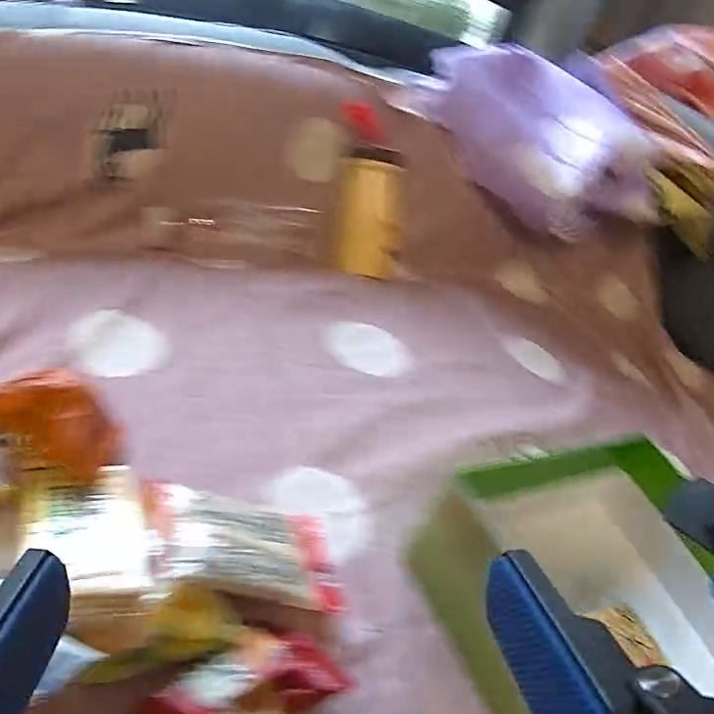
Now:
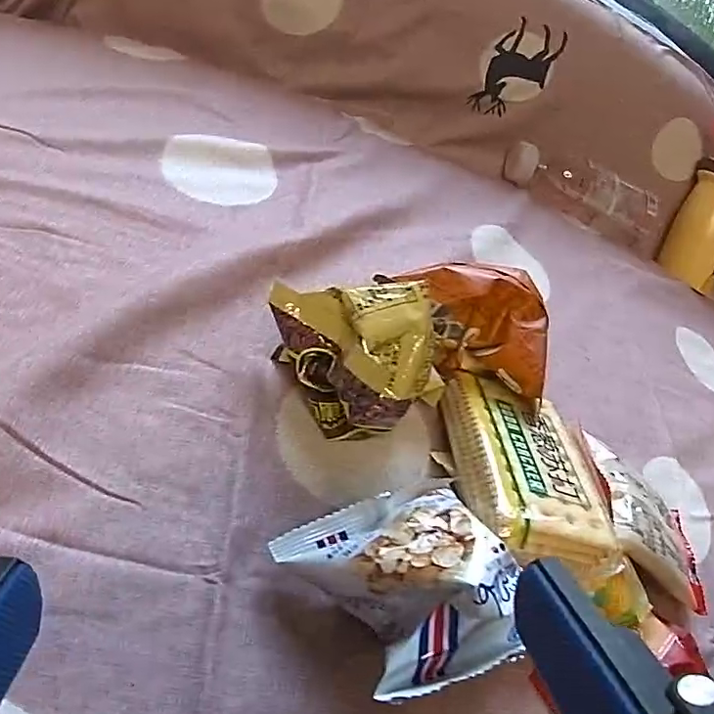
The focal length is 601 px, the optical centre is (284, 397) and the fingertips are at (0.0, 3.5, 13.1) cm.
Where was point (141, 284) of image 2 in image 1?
out of view
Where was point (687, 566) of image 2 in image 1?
[305, 572]
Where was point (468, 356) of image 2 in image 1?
[32, 457]
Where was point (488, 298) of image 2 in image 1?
[32, 405]
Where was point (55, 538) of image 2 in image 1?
out of view
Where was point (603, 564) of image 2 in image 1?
[141, 606]
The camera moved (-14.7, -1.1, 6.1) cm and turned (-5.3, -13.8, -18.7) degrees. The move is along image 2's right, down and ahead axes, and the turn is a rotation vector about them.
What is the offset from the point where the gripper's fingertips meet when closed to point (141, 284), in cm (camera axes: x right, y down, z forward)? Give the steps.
Match in image 1: out of view, so can't triangulate
Depth by eye ≈ 26.1 cm
Right of the camera ≈ -6.4 cm
Down from the camera ≈ -5.1 cm
Offset = (right, down, depth) - fingertips = (-6.4, -5.1, 26.1) - (0.0, 3.5, 13.1) = (-6.4, -8.6, 13.0) cm
Would the fingertips close on that exact spot? no
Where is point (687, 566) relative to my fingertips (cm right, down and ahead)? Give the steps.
Match in image 1: (305, 572)
Lens distortion: too large to triangulate
Depth by eye ≈ 24.6 cm
Right of the camera ≈ 20.4 cm
Down from the camera ≈ 8.6 cm
Offset = (right, down, depth) - fingertips = (20.4, 8.6, 24.6) - (0.0, 3.5, 13.1) = (20.4, 5.1, 11.5) cm
Would the fingertips close on that exact spot? no
